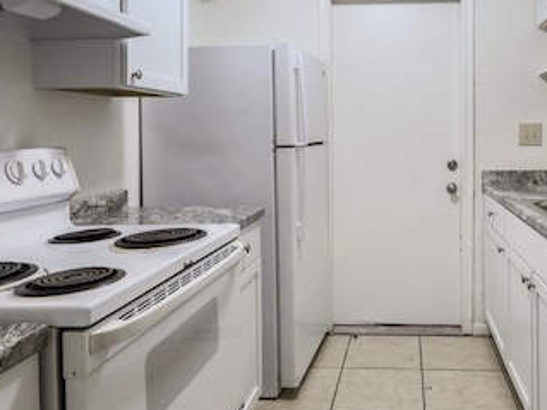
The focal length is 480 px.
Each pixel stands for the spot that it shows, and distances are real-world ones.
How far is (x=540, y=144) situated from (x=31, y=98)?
7.90 feet

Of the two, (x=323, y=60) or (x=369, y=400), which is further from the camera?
(x=323, y=60)

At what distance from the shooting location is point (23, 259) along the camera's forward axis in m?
1.31

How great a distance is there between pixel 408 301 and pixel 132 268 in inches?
83.2

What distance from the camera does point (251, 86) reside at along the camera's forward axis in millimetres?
2087

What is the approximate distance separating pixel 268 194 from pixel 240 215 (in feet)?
0.88

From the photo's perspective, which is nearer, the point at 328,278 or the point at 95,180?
the point at 95,180

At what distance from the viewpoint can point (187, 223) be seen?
177 cm

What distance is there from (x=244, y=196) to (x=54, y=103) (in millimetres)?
796

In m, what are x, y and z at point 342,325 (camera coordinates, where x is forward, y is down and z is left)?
(2.99, 0.72, -0.44)

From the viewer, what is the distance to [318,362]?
8.45ft

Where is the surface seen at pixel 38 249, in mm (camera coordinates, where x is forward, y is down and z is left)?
(1414, 103, 593)

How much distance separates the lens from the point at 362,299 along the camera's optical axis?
2939mm

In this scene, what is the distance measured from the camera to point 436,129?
2686 millimetres

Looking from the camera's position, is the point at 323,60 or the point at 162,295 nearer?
the point at 162,295

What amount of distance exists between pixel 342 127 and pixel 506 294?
1.31 meters

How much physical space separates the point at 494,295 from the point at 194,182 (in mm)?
1576

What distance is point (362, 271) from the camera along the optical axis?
2.92 meters

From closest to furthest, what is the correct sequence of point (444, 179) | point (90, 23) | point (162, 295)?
point (162, 295) → point (90, 23) → point (444, 179)

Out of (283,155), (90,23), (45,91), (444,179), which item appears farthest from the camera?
(444,179)

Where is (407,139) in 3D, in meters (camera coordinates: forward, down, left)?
(2.74, -0.39, -0.81)

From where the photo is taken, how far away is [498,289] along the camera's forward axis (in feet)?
7.37

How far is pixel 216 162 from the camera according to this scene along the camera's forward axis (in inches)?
85.9
